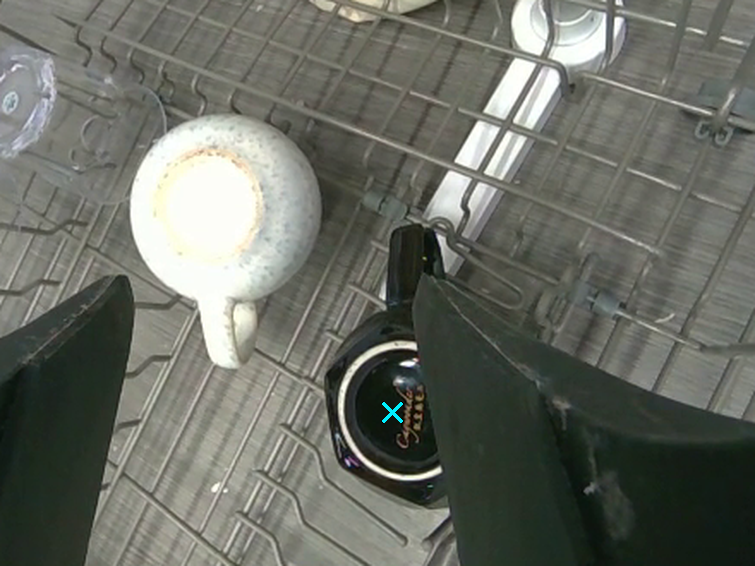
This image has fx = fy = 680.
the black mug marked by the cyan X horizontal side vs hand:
right
